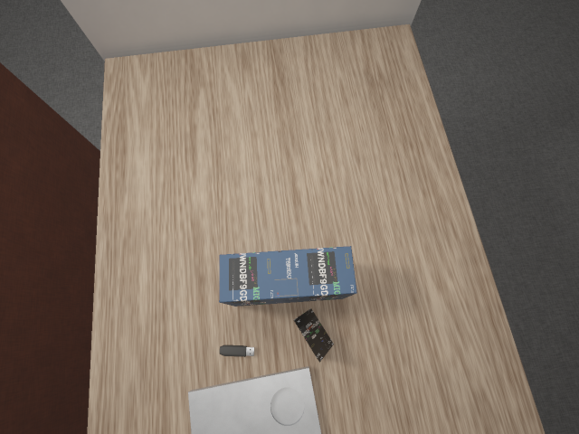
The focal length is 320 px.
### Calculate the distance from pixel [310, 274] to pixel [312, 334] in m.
0.104m

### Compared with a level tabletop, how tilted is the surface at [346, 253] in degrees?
0°

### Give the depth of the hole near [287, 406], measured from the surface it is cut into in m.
0.006m

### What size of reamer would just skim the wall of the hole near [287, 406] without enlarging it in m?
0.047m

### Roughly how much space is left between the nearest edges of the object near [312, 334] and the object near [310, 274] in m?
0.010m

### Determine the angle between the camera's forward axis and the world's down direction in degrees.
18°

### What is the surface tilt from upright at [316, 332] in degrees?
26°

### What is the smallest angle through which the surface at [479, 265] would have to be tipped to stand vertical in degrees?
90°

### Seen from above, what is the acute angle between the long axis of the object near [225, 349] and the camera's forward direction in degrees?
87°

